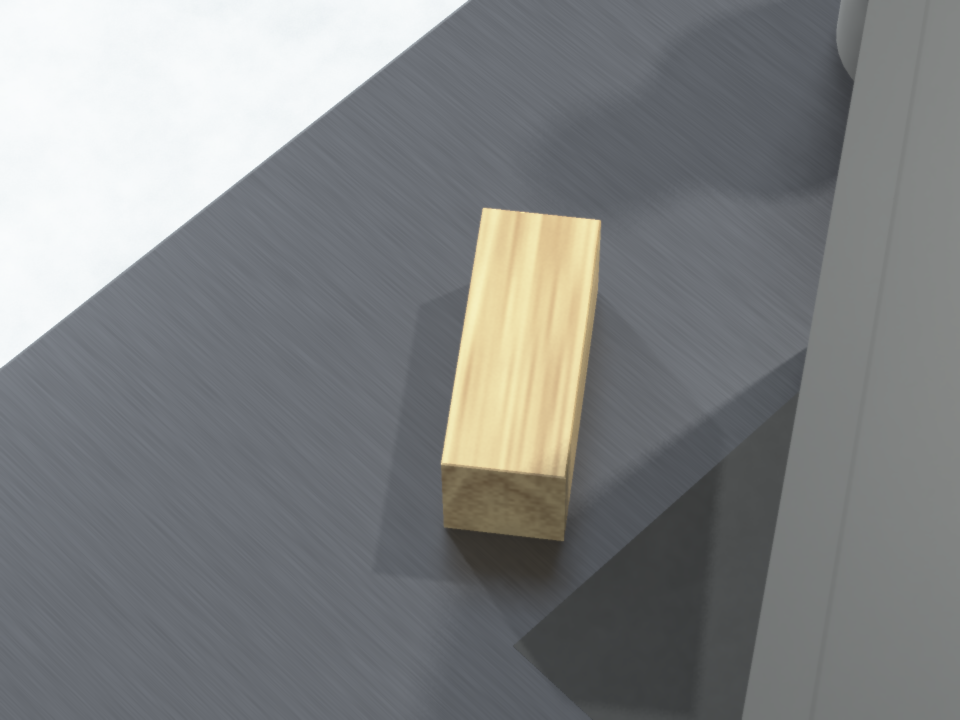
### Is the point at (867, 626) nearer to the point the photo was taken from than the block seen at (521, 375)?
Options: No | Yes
Yes

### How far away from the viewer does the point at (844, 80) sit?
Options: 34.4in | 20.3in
34.4in

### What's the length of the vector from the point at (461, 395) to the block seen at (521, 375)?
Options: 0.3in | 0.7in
0.7in

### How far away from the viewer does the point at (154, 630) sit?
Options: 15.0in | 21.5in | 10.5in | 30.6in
30.6in

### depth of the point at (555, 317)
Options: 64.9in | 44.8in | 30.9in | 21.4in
30.9in

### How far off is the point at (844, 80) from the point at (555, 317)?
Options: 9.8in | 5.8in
5.8in

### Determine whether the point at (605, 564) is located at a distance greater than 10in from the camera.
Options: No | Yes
Yes

